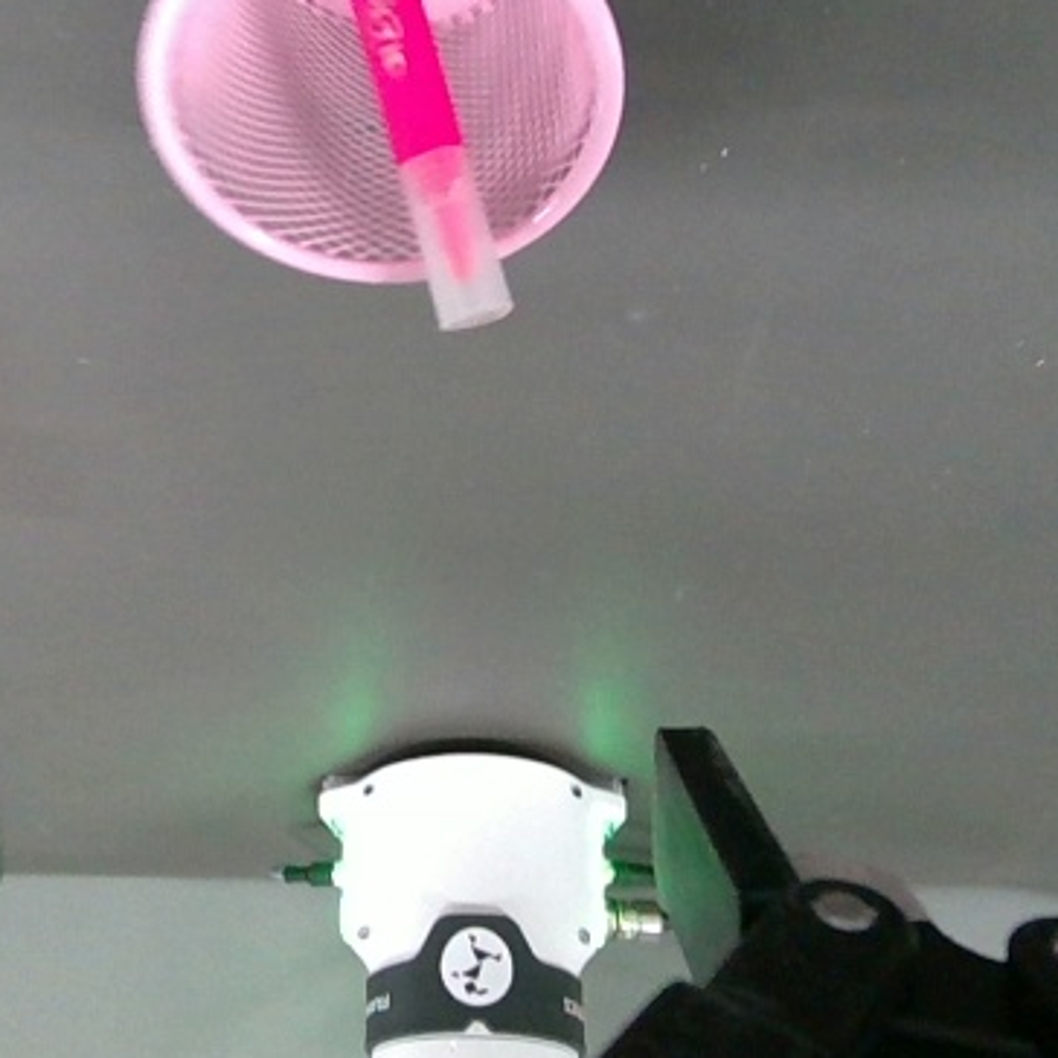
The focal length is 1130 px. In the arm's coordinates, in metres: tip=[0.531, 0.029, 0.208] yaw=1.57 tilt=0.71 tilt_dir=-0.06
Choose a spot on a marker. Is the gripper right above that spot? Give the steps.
Marker: pixel (411, 74)
Going straight down, the gripper lands at: (376, 260)
Offset right in the picture ≈ 0.008 m
Offset up in the picture ≈ 0.040 m
Picture right, in the arm's axes = (cos(yaw), sin(yaw)) = (cos(1.57), sin(1.57)) = (0.001, 1.000)
Picture up, in the arm's axes = (-sin(yaw), cos(yaw)) = (-1.000, 0.001)
Move = offset right * picture right + offset up * picture up = 0.008 * (0.001, 1.000) + 0.040 * (-1.000, 0.001) = (-0.040, 0.008) m
Target = tip + move = (0.531, 0.029) + (-0.040, 0.008) = (0.491, 0.037) m
Length of the move = sqrt((-0.040)^2 + 0.008^2) = 0.041 m
Lined up (within 0.02 m)? 0.041 >= 0.02, so no
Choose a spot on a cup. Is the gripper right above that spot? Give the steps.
Cup: pixel (245, 106)
Going straight down, the gripper lands at: (376, 260)
Offset right in the picture ≈ -0.031 m
Offset up in the picture ≈ 0.021 m
Picture right, in the arm's axes = (cos(yaw), sin(yaw)) = (cos(1.57), sin(1.57)) = (0.001, 1.000)
Picture up, in the arm's axes = (-sin(yaw), cos(yaw)) = (-1.000, 0.001)
Move = offset right * picture right + offset up * picture up = -0.031 * (0.001, 1.000) + 0.021 * (-1.000, 0.001) = (-0.021, -0.031) m
Target = tip + move = (0.531, 0.029) + (-0.021, -0.031) = (0.510, -0.002) m
Length of the move = sqrt((-0.021)^2 + (-0.031)^2) = 0.037 m
Lined up (within 0.02 m)? 0.037 >= 0.02, so no
